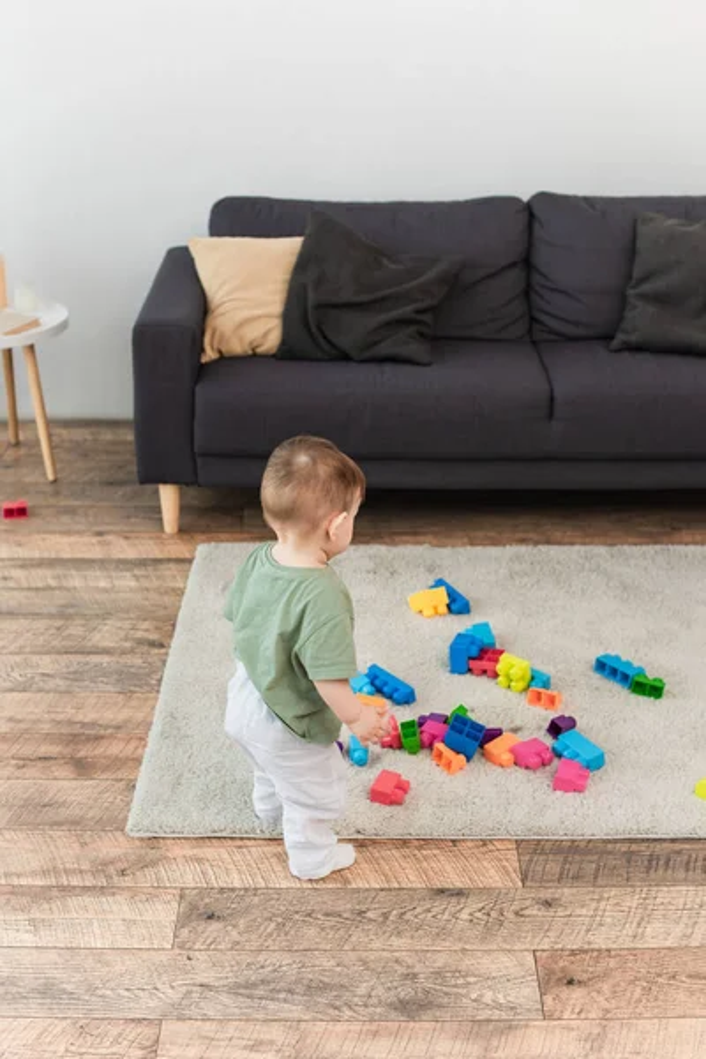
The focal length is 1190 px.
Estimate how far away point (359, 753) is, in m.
2.618
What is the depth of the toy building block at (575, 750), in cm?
262.2
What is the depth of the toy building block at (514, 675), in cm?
288.5
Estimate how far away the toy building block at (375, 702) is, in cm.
278.3
